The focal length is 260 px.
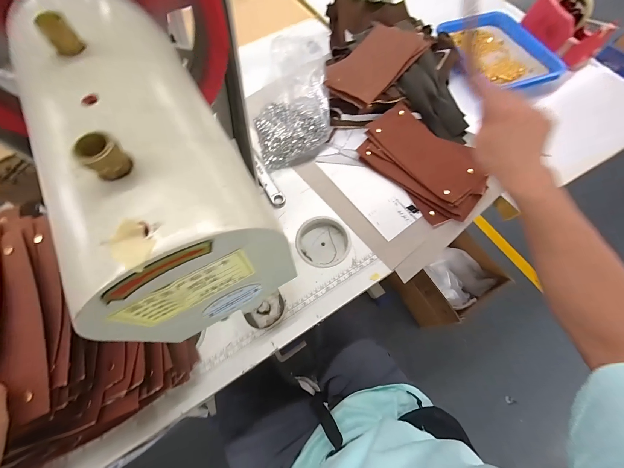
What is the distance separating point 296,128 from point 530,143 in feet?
1.294

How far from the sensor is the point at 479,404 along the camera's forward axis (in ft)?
3.501

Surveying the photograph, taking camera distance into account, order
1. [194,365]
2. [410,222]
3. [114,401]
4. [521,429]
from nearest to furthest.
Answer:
[114,401], [194,365], [410,222], [521,429]

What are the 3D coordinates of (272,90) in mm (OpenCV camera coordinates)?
(-84, -307, 563)

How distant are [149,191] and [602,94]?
992 millimetres

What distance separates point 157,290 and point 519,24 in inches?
40.12

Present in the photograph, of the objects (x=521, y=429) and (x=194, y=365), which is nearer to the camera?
(x=194, y=365)

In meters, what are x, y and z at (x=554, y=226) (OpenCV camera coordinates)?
(0.292, -0.009, 0.316)

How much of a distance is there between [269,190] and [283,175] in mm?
49

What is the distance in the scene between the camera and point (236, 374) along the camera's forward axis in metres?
0.429

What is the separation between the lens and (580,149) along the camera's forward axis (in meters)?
0.716

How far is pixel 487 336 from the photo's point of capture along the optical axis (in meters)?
1.030

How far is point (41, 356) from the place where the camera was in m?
0.323

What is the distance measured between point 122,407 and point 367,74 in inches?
29.22

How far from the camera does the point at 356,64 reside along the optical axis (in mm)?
605

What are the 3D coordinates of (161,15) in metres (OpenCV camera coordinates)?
(-0.161, -0.233, 0.280)

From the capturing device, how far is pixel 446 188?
1.770 ft

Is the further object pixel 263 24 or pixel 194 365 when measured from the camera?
pixel 263 24

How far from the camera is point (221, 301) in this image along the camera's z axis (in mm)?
206

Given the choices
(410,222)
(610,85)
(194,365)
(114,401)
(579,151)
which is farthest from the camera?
(579,151)

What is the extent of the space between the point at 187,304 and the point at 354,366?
49.9 centimetres

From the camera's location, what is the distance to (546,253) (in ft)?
1.066

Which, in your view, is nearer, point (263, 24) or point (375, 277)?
point (375, 277)
